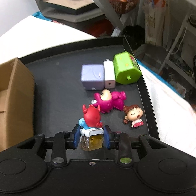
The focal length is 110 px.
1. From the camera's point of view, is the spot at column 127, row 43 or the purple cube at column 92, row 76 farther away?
The spot at column 127, row 43, it's more distant.
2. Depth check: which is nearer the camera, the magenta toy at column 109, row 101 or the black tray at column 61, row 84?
The magenta toy.
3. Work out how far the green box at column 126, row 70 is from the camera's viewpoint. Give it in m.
Its depth is about 0.207 m.
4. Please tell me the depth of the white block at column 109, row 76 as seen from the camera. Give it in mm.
Roughly 218 mm from the viewpoint.
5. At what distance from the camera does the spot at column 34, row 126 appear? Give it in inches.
It's about 8.7 in away.
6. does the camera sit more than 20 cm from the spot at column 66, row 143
No
